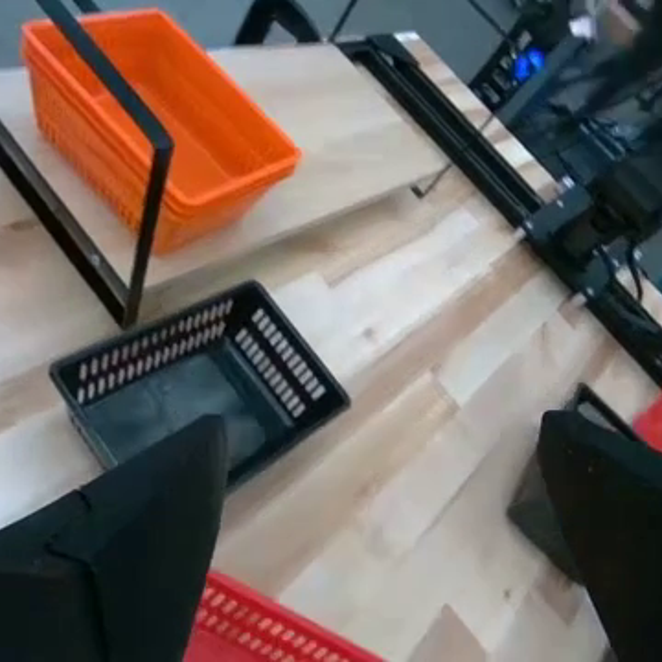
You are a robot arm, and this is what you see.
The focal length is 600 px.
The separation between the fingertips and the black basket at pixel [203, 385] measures 32.2 cm.
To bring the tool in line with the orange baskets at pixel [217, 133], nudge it left.
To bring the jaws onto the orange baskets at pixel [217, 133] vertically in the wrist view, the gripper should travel 4.7 cm up.
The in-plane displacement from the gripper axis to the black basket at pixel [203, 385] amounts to 9.9 cm left and 11.8 cm down.
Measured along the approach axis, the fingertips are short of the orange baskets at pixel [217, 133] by 36.0 cm.
